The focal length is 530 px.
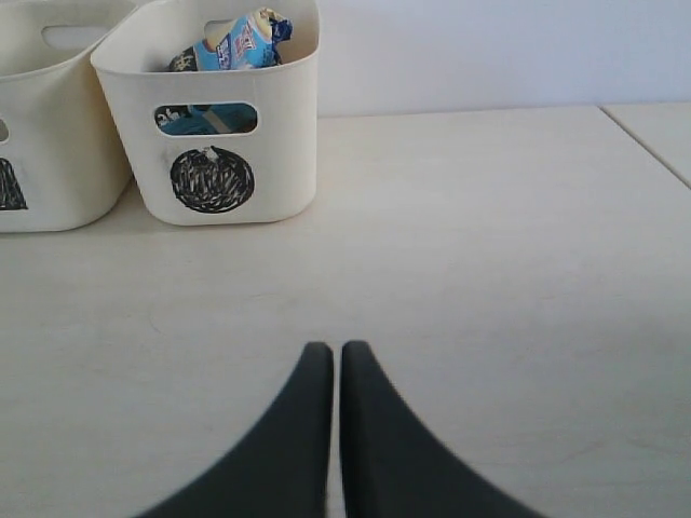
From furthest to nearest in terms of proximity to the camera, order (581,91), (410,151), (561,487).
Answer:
(581,91), (410,151), (561,487)

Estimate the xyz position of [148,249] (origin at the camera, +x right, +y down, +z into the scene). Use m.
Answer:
(-0.166, 0.011, 0.454)

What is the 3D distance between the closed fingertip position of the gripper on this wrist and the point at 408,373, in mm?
231

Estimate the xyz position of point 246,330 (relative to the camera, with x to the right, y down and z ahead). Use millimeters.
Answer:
(-68, 66, 374)

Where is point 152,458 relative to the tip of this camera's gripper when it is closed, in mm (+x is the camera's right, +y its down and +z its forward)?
(-105, 91, 177)

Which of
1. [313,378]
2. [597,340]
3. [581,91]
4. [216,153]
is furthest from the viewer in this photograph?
[581,91]

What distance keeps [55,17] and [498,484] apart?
62.4cm

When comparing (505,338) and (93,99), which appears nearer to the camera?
(505,338)

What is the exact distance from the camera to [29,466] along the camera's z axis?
0.965 ft

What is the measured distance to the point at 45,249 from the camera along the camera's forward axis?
0.455 meters

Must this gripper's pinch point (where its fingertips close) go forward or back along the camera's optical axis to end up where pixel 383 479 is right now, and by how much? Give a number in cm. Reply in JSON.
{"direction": "back", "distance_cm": 5.3}

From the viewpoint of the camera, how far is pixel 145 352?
360 millimetres

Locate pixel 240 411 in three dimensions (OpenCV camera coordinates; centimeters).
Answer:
(-6.2, 10.5, 32.0)

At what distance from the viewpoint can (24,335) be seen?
1.232 ft

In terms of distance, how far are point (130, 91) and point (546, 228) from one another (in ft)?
1.169

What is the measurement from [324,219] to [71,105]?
0.732 ft

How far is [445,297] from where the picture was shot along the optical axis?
39.8 centimetres

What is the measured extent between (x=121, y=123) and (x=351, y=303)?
0.228 meters

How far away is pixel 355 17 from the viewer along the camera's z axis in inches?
23.67

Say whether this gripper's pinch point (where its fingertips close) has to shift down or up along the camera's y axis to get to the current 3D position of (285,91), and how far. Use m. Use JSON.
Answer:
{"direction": "up", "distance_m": 0.141}

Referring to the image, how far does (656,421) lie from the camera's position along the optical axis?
0.310m

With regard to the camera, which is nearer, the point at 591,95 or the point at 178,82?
the point at 178,82

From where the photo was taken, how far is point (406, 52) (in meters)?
0.626

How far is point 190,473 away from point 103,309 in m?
0.160

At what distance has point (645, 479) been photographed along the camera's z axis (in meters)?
0.282

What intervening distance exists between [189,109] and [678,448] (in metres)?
0.439

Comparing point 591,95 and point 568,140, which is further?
point 591,95
